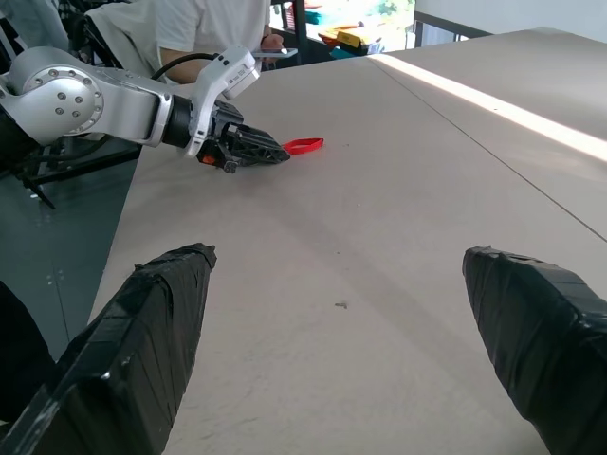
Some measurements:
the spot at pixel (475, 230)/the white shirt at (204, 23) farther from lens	the white shirt at (204, 23)
